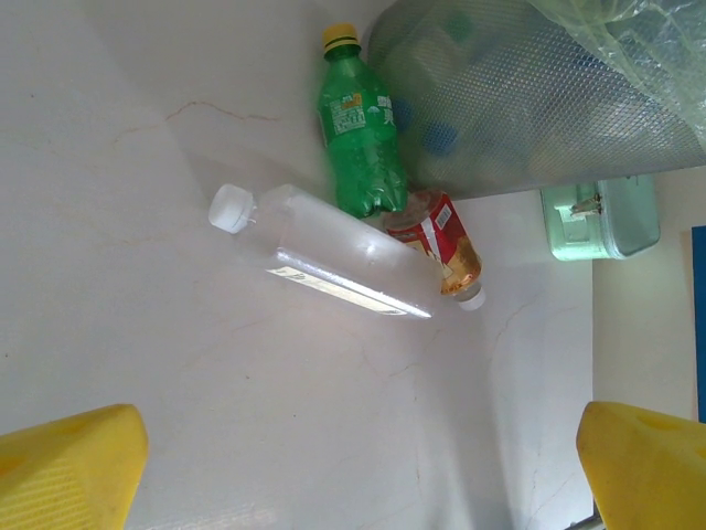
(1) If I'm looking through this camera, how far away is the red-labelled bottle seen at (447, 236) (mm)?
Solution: Approx. 395 mm
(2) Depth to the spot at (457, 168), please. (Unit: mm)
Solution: Approx. 387 mm
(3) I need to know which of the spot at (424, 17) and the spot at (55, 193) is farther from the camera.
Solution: The spot at (424, 17)
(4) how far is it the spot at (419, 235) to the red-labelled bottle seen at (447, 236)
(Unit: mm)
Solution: Approx. 26 mm
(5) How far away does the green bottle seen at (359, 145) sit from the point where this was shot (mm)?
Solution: Approx. 349 mm
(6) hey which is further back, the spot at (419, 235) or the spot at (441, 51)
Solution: The spot at (419, 235)
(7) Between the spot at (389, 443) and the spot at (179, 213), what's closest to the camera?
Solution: The spot at (179, 213)
